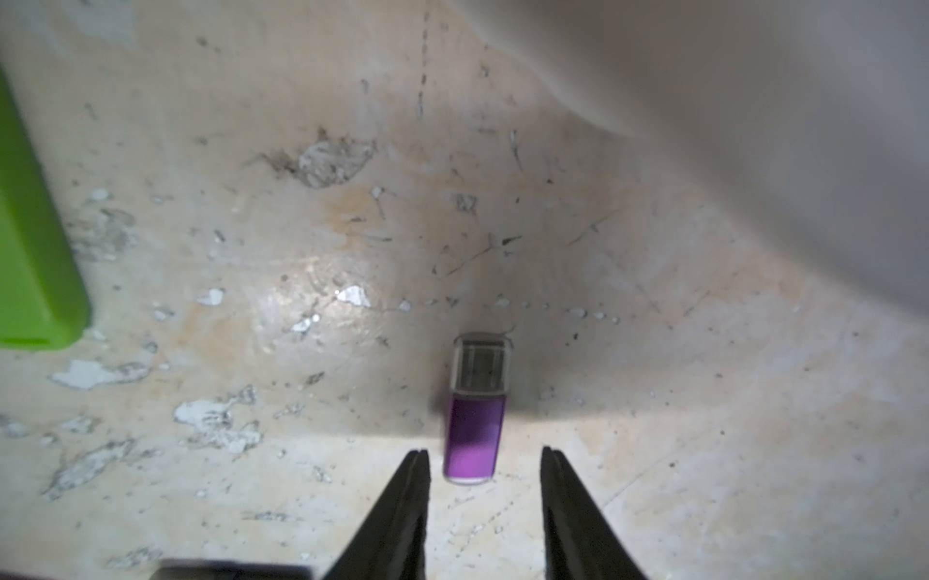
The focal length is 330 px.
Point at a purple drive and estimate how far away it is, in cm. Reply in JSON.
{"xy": [482, 349], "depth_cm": 8.7}
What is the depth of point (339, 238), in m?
0.079
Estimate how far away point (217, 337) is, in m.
0.086
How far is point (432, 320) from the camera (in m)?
0.090
